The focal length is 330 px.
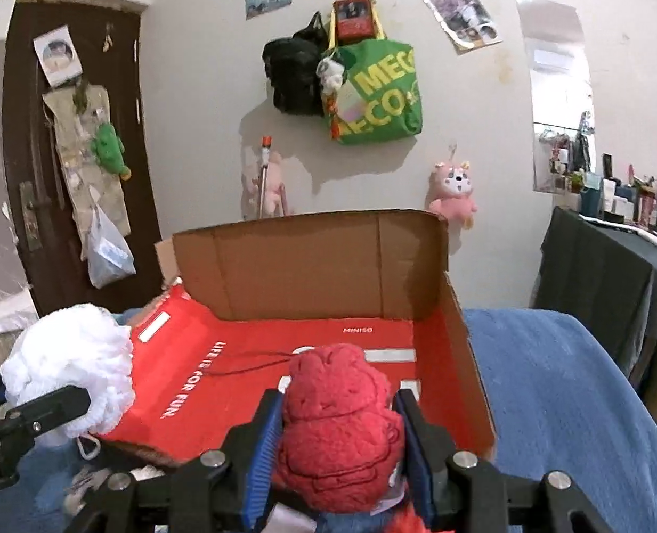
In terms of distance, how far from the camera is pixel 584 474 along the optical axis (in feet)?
0.491

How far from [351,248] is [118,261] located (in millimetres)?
1122

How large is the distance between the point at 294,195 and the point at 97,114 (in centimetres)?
99.3

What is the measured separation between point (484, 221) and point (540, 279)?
366 millimetres

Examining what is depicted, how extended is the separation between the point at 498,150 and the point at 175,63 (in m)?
1.472

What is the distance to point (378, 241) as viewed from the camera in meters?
0.373

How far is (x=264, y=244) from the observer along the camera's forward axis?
1.310ft

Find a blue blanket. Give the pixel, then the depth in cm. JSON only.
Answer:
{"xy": [576, 425], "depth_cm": 19.6}

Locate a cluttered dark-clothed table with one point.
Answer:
(656,287)

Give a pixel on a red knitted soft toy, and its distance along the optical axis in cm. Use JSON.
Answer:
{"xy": [336, 436], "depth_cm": 8.5}

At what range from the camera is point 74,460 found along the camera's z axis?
0.660 ft

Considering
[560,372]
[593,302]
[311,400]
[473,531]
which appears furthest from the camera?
[593,302]

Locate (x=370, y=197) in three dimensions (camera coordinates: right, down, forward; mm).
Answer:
(162, -274, 1267)

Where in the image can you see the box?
[459,329]

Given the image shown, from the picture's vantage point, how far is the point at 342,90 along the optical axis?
3.237 feet

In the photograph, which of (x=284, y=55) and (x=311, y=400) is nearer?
(x=311, y=400)

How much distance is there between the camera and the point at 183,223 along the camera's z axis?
152.1 centimetres

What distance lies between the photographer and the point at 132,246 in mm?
1370

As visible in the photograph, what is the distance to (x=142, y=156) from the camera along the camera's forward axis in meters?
1.397

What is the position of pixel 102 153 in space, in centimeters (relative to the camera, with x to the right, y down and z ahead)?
(-93.3, -51.1, 107.0)

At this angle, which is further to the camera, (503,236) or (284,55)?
(503,236)
